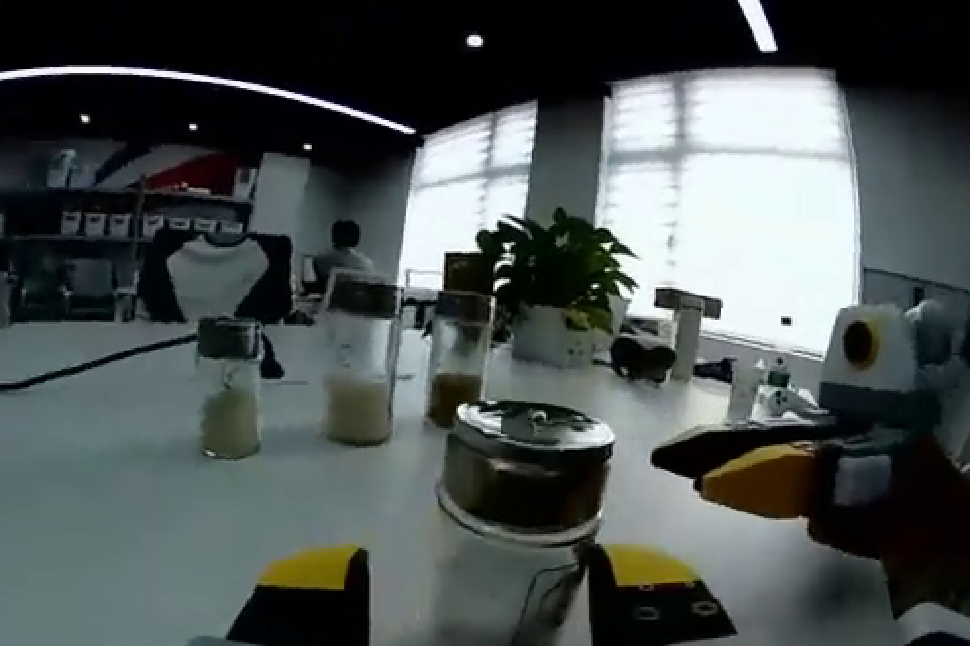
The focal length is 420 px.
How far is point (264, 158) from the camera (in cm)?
412.1
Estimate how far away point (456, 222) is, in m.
3.689
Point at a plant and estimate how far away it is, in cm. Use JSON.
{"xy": [562, 264], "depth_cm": 93.0}
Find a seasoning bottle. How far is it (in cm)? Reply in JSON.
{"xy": [462, 313], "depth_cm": 36.0}
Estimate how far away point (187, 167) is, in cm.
353.6
